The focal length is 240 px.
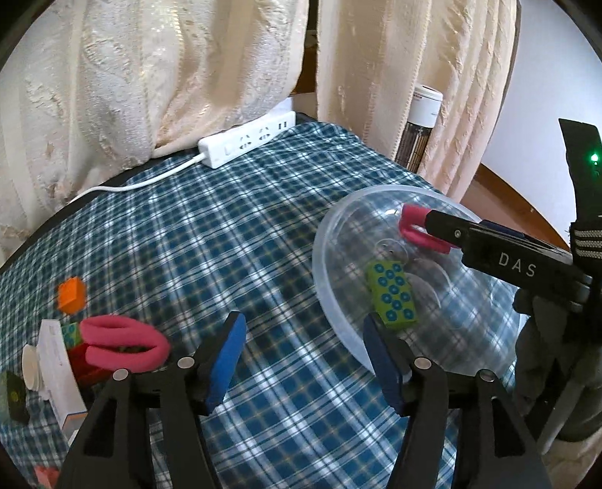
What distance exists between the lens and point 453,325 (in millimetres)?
176

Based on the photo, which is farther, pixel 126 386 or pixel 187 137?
pixel 187 137

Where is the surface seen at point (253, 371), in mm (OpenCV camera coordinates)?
(-35, 92, 152)

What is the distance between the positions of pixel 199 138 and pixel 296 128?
0.172 m

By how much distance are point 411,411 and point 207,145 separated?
351 millimetres

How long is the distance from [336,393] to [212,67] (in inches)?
18.33

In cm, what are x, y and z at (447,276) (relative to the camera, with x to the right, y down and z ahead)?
(15.3, 3.2, 21.1)

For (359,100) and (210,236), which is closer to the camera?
(210,236)

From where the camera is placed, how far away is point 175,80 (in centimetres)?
25.9

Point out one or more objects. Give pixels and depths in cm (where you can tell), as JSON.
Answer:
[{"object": "clear plastic bowl", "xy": [333, 301]}, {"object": "white power strip", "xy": [248, 141], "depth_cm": 34.6}, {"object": "orange cube", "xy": [71, 295]}, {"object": "white box", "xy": [58, 370]}]

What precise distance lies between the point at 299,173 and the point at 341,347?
23.3cm

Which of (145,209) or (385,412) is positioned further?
(145,209)

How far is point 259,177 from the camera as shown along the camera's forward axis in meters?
0.308

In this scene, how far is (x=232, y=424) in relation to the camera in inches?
4.91

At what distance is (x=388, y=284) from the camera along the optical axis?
18.7cm

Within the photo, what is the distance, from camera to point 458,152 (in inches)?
36.19

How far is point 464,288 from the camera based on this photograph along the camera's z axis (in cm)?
20.2

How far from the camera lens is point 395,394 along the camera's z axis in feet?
0.212
